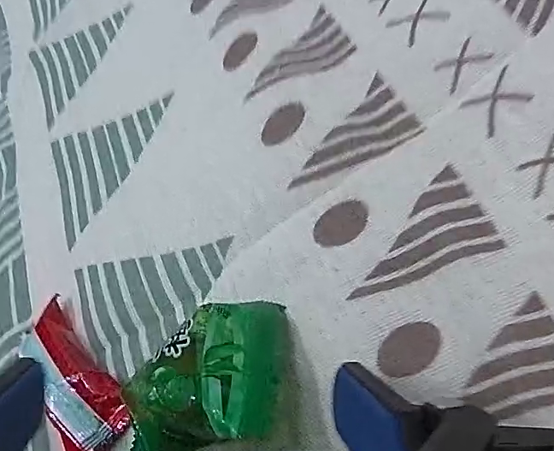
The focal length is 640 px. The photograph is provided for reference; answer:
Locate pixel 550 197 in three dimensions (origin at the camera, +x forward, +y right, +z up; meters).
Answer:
(0.160, 0.074, 0.007)

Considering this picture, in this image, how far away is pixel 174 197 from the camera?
0.785 feet

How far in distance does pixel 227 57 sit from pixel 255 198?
0.070m

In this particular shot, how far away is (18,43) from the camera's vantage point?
0.380 meters

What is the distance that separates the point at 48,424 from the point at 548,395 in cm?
17.9

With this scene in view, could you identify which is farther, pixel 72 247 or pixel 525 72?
pixel 72 247

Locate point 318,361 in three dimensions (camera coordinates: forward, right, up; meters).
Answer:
(0.179, 0.012, -0.038)

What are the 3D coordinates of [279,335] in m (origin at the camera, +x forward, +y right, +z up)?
(0.187, 0.001, -0.032)

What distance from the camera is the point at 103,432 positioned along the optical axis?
8.07 inches

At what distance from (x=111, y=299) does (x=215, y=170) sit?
0.062 meters

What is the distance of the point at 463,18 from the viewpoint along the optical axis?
19.7 cm

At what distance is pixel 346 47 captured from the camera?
0.726 ft

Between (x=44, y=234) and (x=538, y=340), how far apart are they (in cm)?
21.7

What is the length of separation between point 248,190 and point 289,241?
0.093 feet

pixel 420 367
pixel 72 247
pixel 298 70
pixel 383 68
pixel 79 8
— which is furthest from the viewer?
pixel 79 8

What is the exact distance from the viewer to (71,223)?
0.269 meters

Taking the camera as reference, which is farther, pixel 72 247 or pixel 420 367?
pixel 72 247

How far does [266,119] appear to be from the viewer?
0.749 ft

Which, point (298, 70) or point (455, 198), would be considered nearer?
point (455, 198)

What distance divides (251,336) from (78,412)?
8.2 cm

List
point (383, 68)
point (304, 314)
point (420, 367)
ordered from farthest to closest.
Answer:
point (383, 68) > point (304, 314) > point (420, 367)

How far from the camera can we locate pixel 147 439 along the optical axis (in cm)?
16.6

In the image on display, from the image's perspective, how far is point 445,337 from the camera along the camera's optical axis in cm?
16.2
